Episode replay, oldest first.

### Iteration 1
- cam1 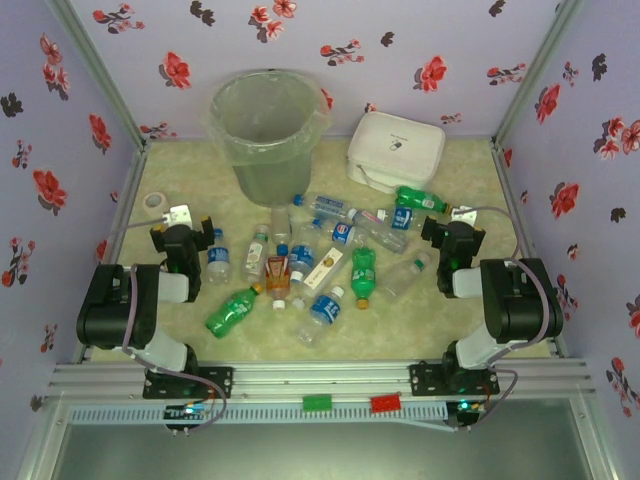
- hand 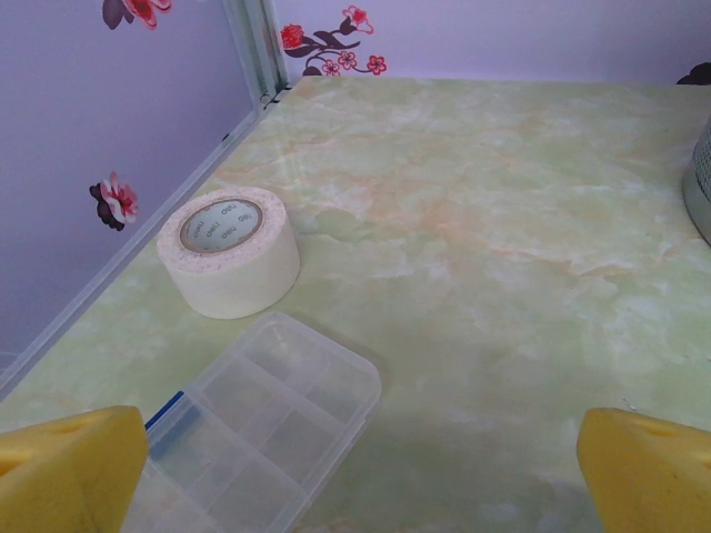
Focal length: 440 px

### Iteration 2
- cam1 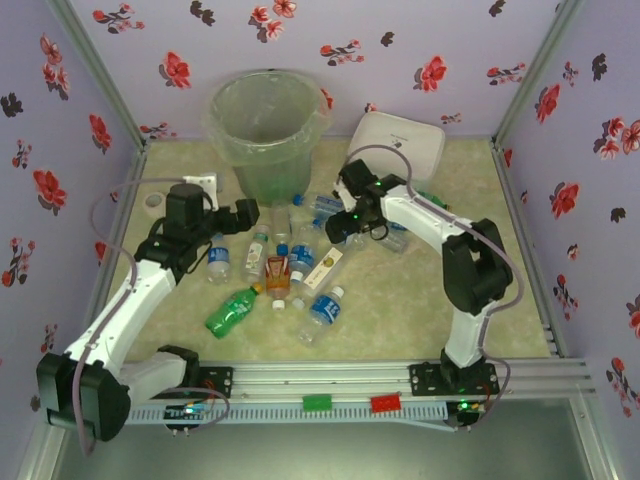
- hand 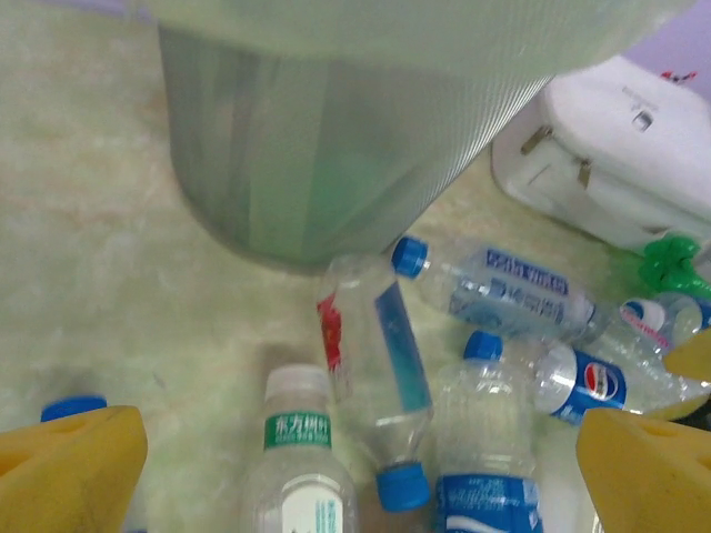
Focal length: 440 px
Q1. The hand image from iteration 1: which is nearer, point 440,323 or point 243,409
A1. Point 243,409

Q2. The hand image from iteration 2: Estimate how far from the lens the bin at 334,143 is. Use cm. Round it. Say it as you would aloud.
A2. Twenty-one centimetres


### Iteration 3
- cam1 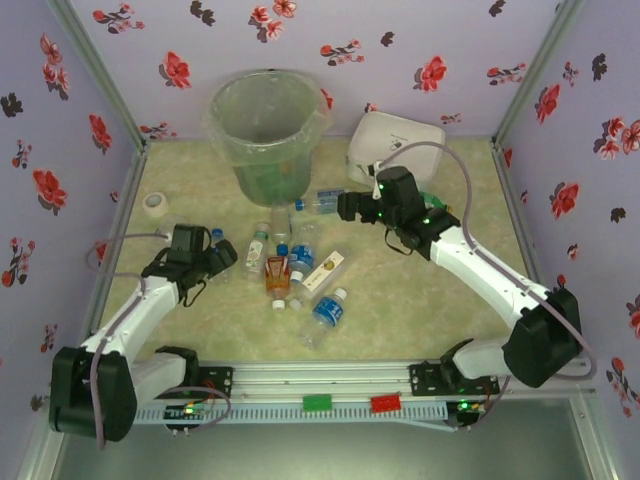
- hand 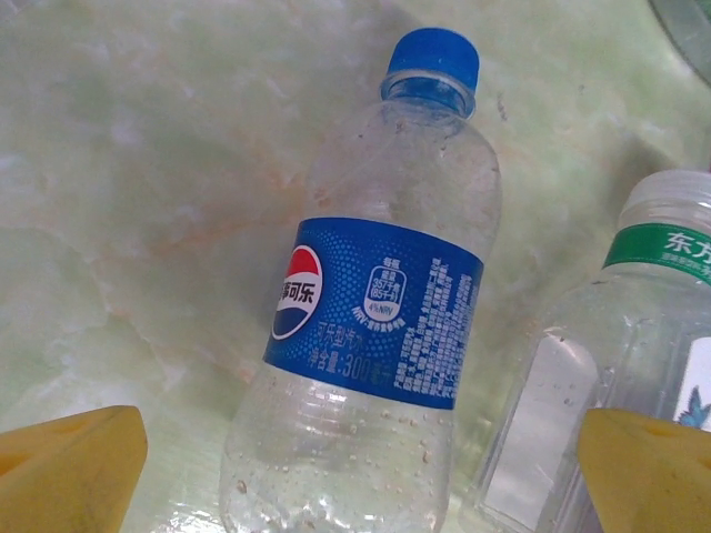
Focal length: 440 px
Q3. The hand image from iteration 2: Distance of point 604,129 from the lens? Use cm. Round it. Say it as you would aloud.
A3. Forty-two centimetres

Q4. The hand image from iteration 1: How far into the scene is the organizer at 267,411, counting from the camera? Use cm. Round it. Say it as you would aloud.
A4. Seventeen centimetres

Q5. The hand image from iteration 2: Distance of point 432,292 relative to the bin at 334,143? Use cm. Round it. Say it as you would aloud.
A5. Eighteen centimetres

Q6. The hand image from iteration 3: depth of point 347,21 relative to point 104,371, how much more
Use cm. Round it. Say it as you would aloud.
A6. Three centimetres

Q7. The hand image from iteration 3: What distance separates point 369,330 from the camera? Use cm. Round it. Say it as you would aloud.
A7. Ten centimetres

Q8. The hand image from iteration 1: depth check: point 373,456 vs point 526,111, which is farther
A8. Point 526,111

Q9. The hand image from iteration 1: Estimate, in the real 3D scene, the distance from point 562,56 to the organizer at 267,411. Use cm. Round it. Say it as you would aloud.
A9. Thirty-nine centimetres

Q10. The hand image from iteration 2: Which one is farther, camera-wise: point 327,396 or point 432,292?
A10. Point 432,292

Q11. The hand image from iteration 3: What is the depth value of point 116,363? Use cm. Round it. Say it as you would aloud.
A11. Fourteen centimetres

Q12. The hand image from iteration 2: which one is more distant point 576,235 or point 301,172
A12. Point 576,235

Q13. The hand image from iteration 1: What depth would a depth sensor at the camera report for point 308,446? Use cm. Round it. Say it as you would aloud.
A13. Seventeen centimetres

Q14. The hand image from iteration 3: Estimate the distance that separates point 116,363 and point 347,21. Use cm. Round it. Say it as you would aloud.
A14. Fifteen centimetres

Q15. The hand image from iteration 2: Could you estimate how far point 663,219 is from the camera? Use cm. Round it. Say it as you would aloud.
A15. Forty-four centimetres

